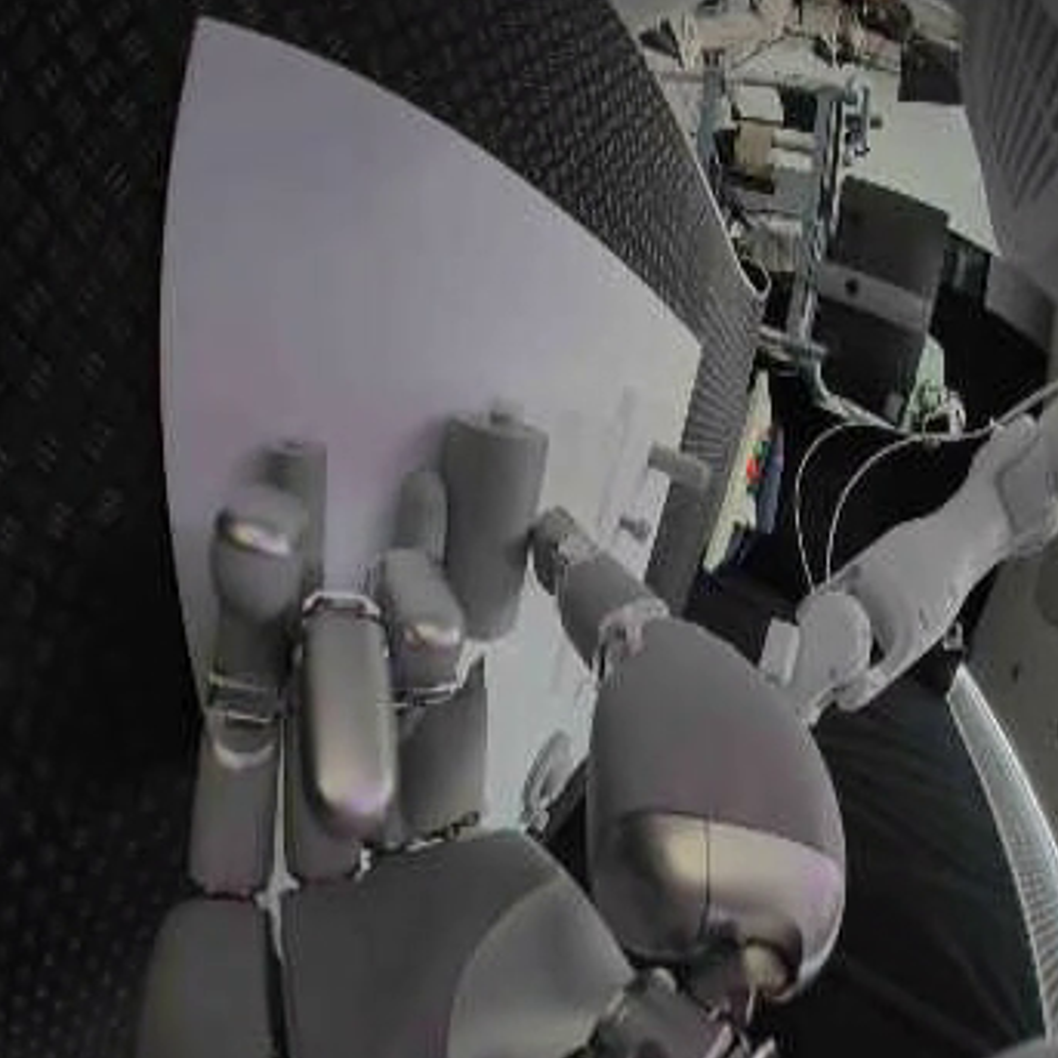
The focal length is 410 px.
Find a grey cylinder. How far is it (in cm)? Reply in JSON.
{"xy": [491, 464], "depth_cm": 11.7}
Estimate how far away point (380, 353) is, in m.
0.104
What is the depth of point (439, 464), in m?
0.135
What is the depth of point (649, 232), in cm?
19.2
